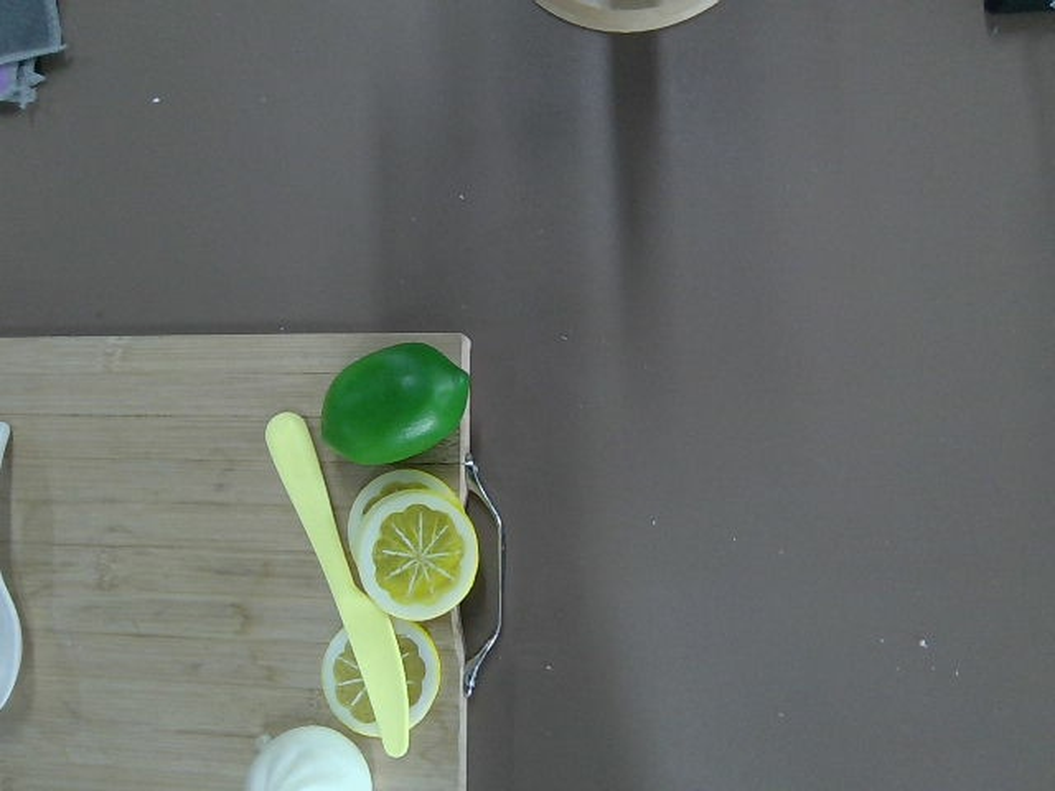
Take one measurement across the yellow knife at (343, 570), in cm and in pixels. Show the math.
Physical span ≈ 16.7 cm
Opposite edges: (283, 414), (408, 739)
Span in the image = √((408 - 283)² + (739 - 414)²) = 348 px
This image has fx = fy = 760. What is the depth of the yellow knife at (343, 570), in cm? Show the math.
Distance from the camera = focal length × physical span / span in the image = 760 × 16.7 / 348 = 36.5 cm
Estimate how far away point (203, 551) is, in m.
0.385
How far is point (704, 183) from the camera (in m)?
0.381
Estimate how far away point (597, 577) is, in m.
0.377
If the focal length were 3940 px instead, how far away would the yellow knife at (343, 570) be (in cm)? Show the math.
Distance from the camera = focal length × physical span / span in the image = 3940 × 16.7 / 348 = 189.1 cm
